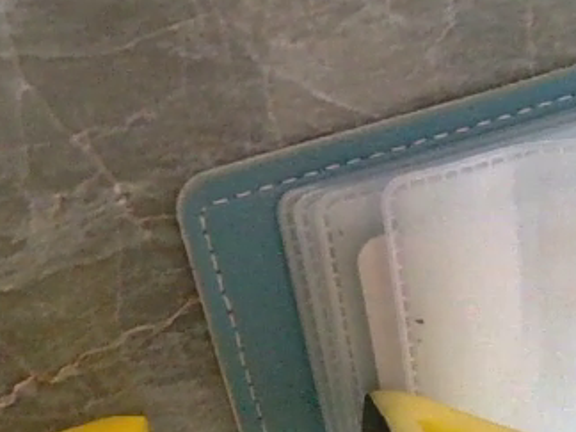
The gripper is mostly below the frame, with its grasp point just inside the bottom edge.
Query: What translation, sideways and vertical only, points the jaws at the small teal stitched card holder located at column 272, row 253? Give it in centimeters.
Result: right by 0.2 cm, up by 2.1 cm
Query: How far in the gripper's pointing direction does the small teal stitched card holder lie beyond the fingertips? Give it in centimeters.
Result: 1.1 cm
